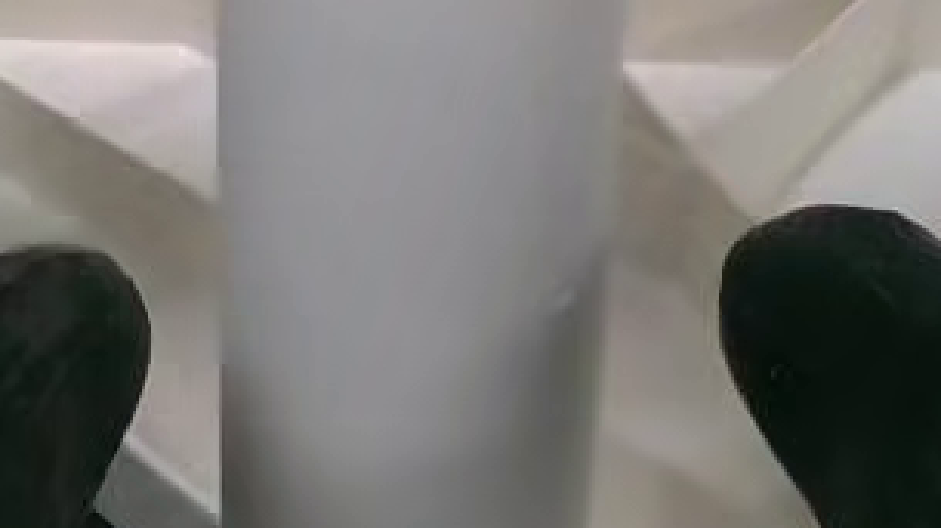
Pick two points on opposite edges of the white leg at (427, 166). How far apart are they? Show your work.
True span ≈ 2.8 cm
Endpoints: (223, 160), (608, 172)
Apparent span = sqrt((608 - 223)^2 + (172 - 160)^2) = 385 px
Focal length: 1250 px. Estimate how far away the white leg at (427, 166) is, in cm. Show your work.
Depth = focal length * true span / apparent span = 1250 * 2.8 / 385 = 9.1 cm
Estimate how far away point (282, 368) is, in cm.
8.8
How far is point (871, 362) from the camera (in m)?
0.079
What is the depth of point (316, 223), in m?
0.086
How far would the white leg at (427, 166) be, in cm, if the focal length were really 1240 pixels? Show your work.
Depth = focal length * true span / apparent span = 1240 * 2.8 / 385 = 9.0 cm
